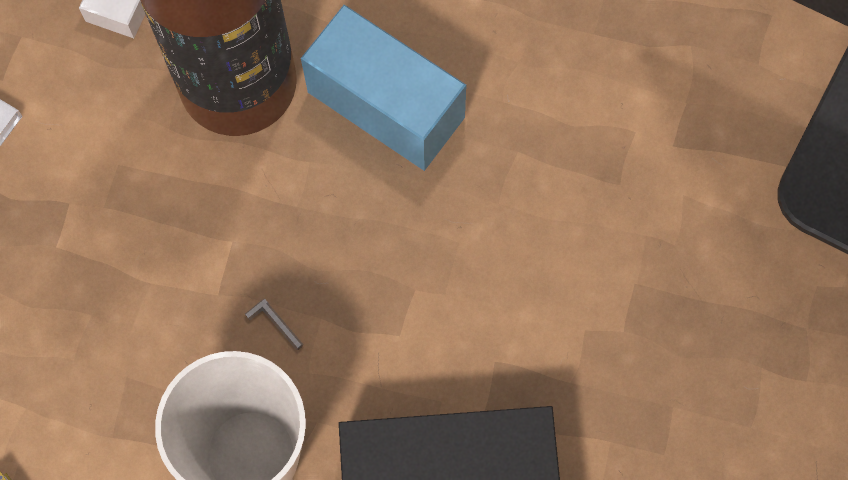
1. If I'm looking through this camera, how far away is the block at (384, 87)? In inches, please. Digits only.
37.1
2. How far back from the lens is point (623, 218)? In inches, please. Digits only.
38.4
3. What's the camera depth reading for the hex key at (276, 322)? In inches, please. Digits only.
37.5
